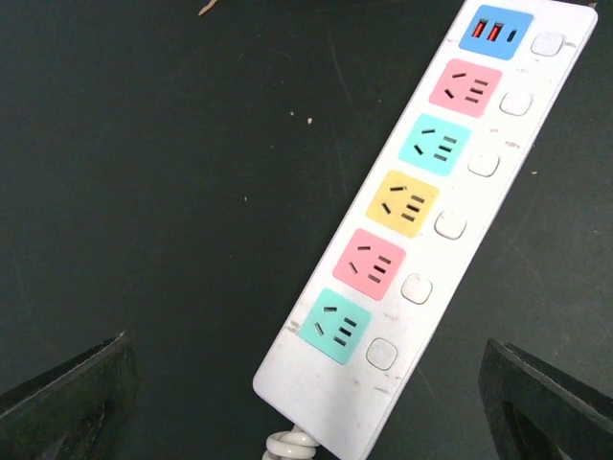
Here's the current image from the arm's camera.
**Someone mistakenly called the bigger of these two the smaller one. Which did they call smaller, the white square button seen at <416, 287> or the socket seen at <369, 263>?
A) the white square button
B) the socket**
B)

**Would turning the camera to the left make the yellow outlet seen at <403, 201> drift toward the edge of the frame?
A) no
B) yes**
B)

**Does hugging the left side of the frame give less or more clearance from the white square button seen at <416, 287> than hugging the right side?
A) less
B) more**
B)

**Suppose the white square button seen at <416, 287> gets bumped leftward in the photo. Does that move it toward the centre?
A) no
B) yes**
B)

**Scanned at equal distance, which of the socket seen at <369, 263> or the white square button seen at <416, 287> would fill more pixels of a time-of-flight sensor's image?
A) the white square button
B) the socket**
B)

